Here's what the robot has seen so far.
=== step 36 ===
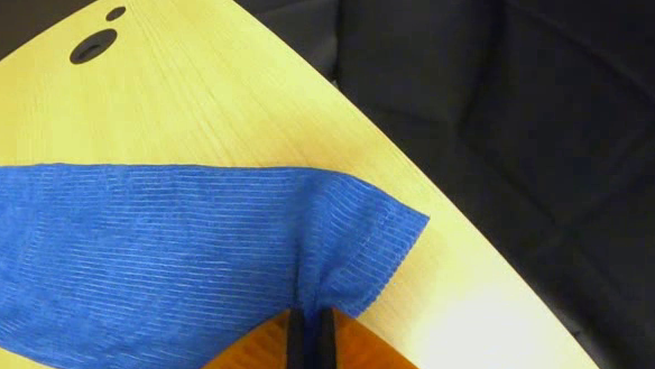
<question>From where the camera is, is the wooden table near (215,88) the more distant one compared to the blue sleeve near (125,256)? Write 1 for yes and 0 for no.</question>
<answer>1</answer>
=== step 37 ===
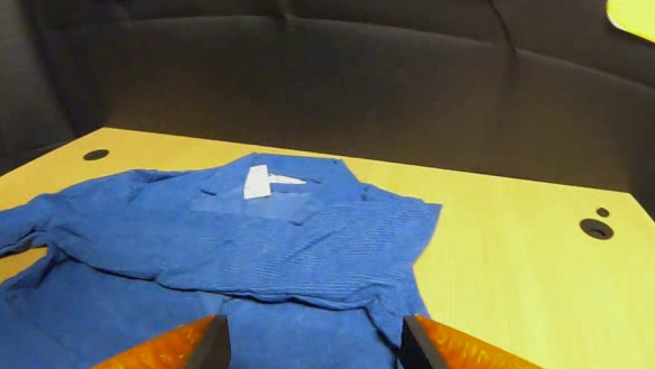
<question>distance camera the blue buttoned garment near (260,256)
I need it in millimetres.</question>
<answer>The image puts the blue buttoned garment near (260,256) at a depth of 344mm.</answer>
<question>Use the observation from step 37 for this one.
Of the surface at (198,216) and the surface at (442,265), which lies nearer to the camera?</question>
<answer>Of the surface at (442,265) and the surface at (198,216), the one nearer the lens is the surface at (442,265).</answer>
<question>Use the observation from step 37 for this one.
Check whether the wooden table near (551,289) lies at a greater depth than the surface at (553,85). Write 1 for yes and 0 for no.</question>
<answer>0</answer>
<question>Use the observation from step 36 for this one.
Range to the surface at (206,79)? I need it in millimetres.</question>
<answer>The range from the camera to the surface at (206,79) is 217mm.</answer>
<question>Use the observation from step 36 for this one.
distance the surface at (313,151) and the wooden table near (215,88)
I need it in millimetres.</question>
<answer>A straight line from the surface at (313,151) to the wooden table near (215,88) would be 85mm long.</answer>
